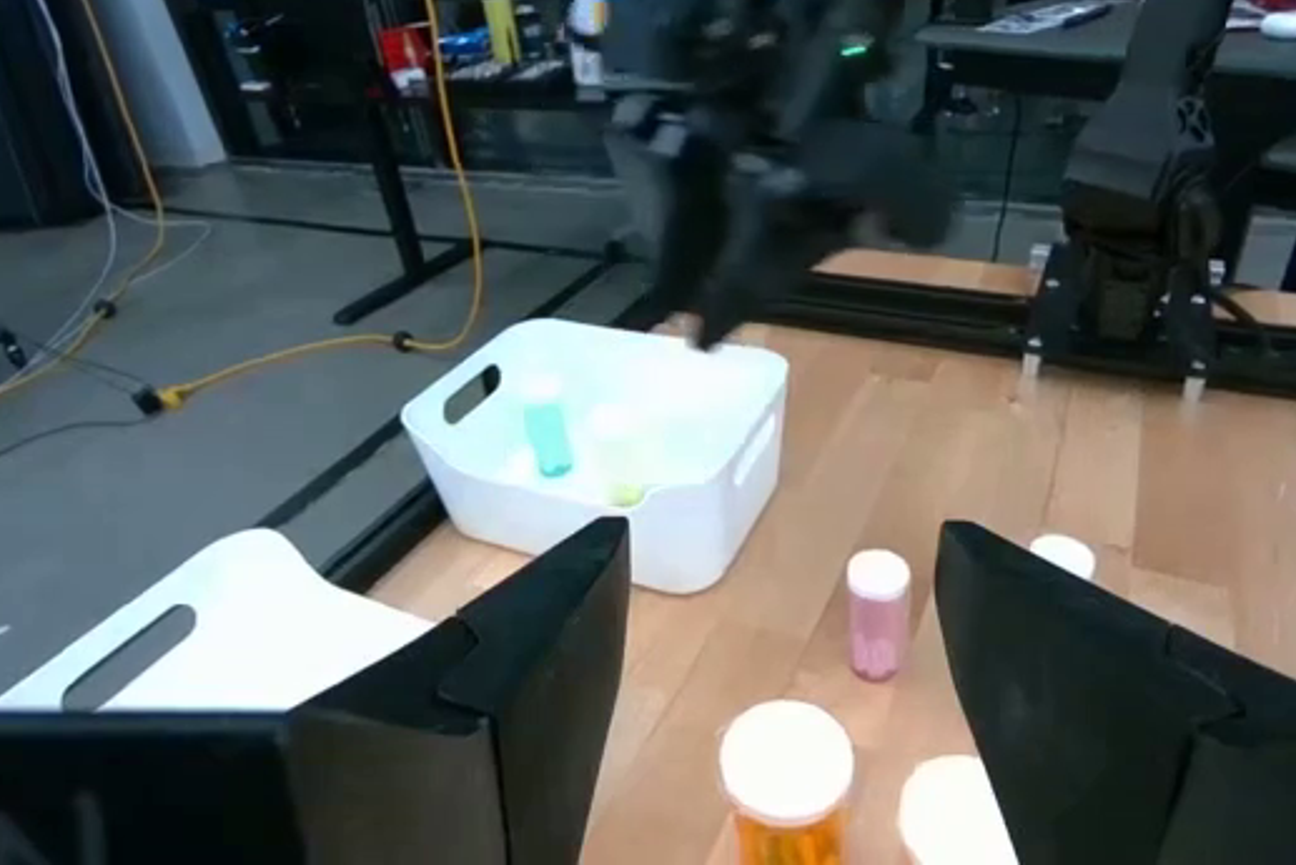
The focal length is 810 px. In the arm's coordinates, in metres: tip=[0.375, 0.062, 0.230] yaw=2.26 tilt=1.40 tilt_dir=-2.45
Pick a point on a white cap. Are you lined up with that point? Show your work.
White cap: pixel (785, 743)
Spot straight below the gripper: below the picture
Offset right in the picture ≈ 0.010 m
Offset up in the picture ≈ 0.105 m
Picture right, in the arm's axes = (cos(yaw), sin(yaw)) = (cos(2.26), sin(2.26)) = (-0.636, 0.772)
Picture up, in the arm's axes = (-sin(yaw), cos(yaw)) = (-0.772, -0.636)
Move = offset right × picture right + offset up × picture up = 0.010 × (-0.636, 0.772) + 0.105 × (-0.772, -0.636) = (-0.087, -0.059) m
New position = tip + move = (0.375, 0.062) + (-0.087, -0.059) = (0.288, 0.003) m
Length of the move = √((-0.087)² + (-0.059)²) = 0.105 m
Lined up (within 0.02 m)? 0.105 ≥ 0.02, so no
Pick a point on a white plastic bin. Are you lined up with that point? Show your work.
White plastic bin: pixel (700, 399)
Spot straight below the gripper: below the picture
Offset right in the picture ≈ -0.025 m
Offset up in the picture ≈ 0.369 m
Picture right, in the arm's axes = (cos(yaw), sin(yaw)) = (cos(2.26), sin(2.26)) = (-0.636, 0.772)
Picture up, in the arm's axes = (-sin(yaw), cos(yaw)) = (-0.772, -0.636)
Move = offset right × picture right + offset up × picture up = -0.025 × (-0.636, 0.772) + 0.369 × (-0.772, -0.636) = (-0.269, -0.254) m
New position = tip + move = (0.375, 0.062) + (-0.269, -0.254) = (0.106, -0.192) m
Length of the move = √((-0.269)² + (-0.254)²) = 0.370 m
Lined up (within 0.02 m)? 0.370 ≥ 0.02, so no
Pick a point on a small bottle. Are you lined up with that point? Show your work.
Small bottle: pixel (881, 572)
Spot straight below the gripper: below the picture
Offset right in the picture ≈ 0.058 m
Offset up in the picture ≈ 0.192 m
Picture right, in the arm's axes = (cos(yaw), sin(yaw)) = (cos(2.26), sin(2.26)) = (-0.636, 0.772)
Picture up, in the arm's axes = (-sin(yaw), cos(yaw)) = (-0.772, -0.636)
Move = offset right × picture right + offset up × picture up = 0.058 × (-0.636, 0.772) + 0.192 × (-0.772, -0.636) = (-0.185, -0.077) m
New position = tip + move = (0.375, 0.062) + (-0.185, -0.077) = (0.190, -0.015) m
Length of the move = √((-0.185)² + (-0.077)²) = 0.200 m
Lined up (within 0.02 m)? 0.200 ≥ 0.02, so no
